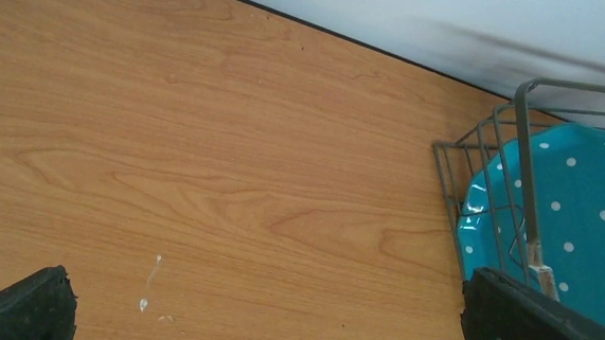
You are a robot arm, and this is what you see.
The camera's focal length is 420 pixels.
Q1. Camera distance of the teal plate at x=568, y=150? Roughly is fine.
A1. ~13 inches

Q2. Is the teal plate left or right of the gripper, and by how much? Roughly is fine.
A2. 9 inches right

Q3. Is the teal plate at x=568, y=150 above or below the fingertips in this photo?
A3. above

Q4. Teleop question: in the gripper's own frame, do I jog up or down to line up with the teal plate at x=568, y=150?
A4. down

